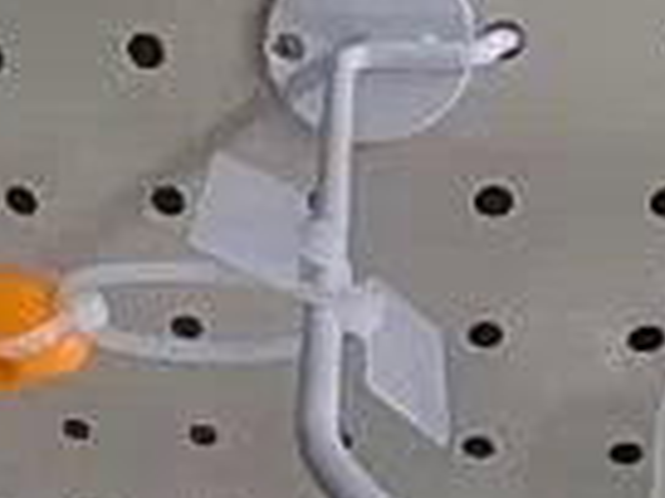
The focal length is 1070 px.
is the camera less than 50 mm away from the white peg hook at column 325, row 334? No.
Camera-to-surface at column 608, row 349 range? 205 mm.
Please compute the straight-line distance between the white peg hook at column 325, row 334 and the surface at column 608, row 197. 92 mm.
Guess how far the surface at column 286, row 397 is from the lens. 219 mm.
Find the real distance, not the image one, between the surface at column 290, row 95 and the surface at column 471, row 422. 80 mm.
